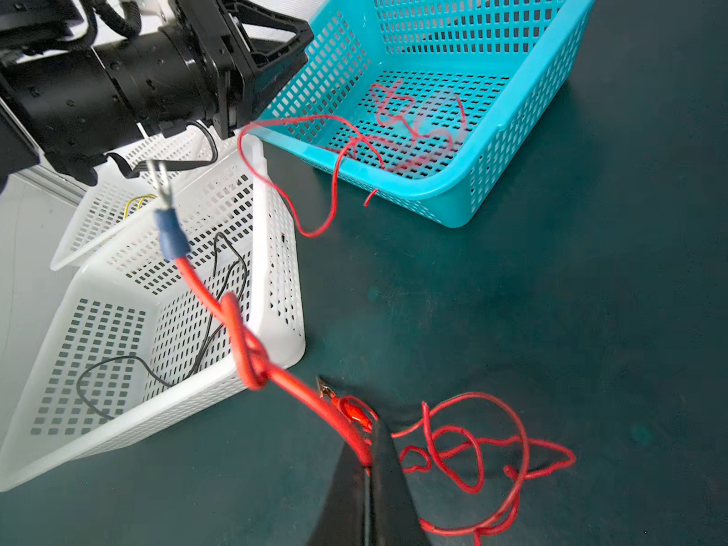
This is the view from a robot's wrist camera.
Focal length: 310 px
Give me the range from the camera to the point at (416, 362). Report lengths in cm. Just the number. 25.6
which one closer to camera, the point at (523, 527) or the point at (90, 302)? point at (523, 527)
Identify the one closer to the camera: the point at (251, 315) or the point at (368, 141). point at (251, 315)
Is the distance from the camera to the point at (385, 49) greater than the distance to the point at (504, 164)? Yes.
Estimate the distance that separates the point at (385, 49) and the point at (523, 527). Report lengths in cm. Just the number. 55.1
